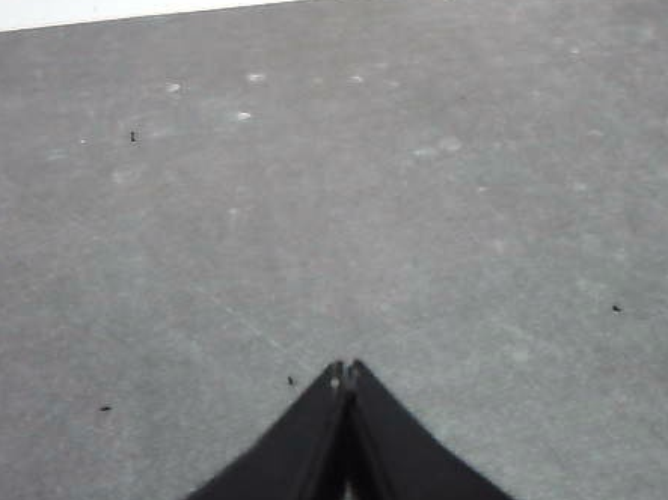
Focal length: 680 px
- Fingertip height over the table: 10.6 centimeters
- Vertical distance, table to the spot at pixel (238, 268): 0.0 centimeters
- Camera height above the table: 20.5 centimeters
